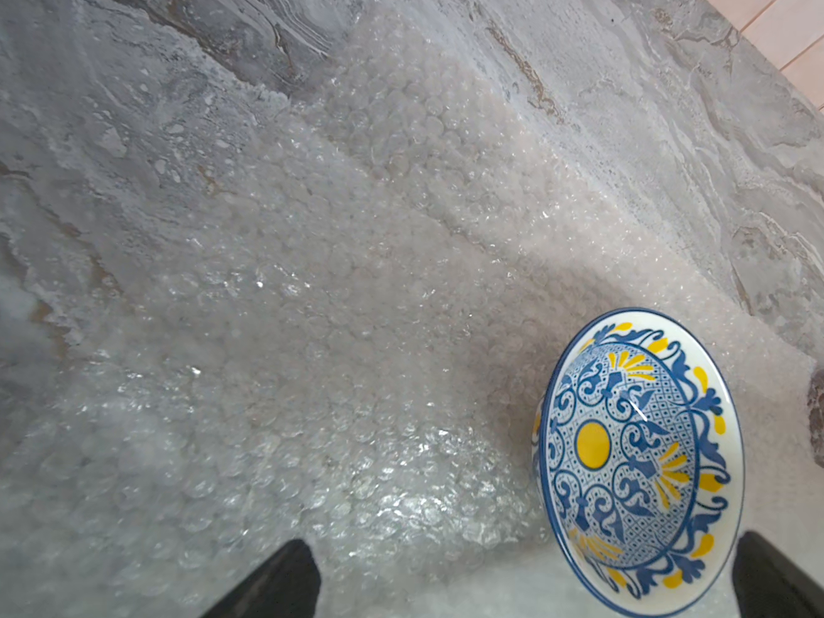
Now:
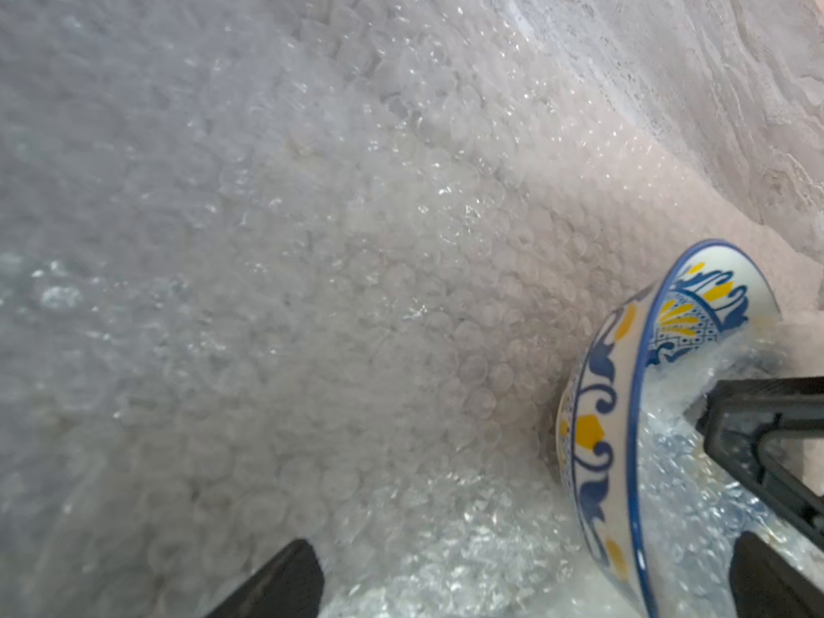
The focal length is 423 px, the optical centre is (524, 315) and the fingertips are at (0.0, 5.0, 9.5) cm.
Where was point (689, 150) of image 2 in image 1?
[663, 220]
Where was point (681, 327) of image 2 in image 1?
[642, 373]
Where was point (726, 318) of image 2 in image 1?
[672, 367]
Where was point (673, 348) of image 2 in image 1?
[641, 390]
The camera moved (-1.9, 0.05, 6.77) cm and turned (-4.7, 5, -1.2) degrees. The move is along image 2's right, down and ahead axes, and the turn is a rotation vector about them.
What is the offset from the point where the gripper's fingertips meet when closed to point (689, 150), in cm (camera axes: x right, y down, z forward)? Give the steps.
Match in image 1: (663, 220)
Lens distortion: small
With the camera's turn undone = (663, 220) rotated by (4.7, -5, 1.2) degrees = (628, 188)
Shift in x = 628 - 689 = -61 px
Pixels from centre = 628 - 524 = 104 px
Depth = (focal length · move right - pixels from centre · move ahead) / shift = (423 · (-1.9) - 104 · 6.77) / (-61) = (-803.7 - 704.08) / (-61) = -1507.78 / (-61) = 24.7 cm
Right of the camera ≈ 9.7 cm
Down from the camera ≈ -9.1 cm
Offset = (right, down, depth) - fingertips = (9.7, -9.1, 24.7) - (0.0, 5.0, 9.5) = (9.7, -14.1, 15.2) cm
Would the fingertips close on that exact spot? no
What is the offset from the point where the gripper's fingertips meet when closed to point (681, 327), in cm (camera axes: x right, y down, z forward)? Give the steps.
Match in image 1: (642, 373)
Lens distortion: small
With the camera's turn undone = (642, 373) rotated by (4.7, -5, 1.2) degrees = (601, 339)
Shift in x = 601 - 681 = -80 px
Pixels from centre = 601 - 524 = 77 px
Depth = (focal length · move right - pixels from centre · move ahead) / shift = (423 · (-1.9) - 77 · 6.77) / (-80) = (-803.7 - 521.29) / (-80) = -1324.99 / (-80) = 16.6 cm
Right of the camera = (x - centre x) · depth / focal length = (681 - 524) · 16.6 / 423 = 6.2 cm
Down from the camera = (y - centre y) · depth / focal length = (327 - 315) · 16.6 / 423 = 0.5 cm
Offset = (right, down, depth) - fingertips = (6.2, 0.5, 16.6) - (0.0, 5.0, 9.5) = (6.2, -4.5, 7.1) cm
Would the fingertips close on that exact spot? no
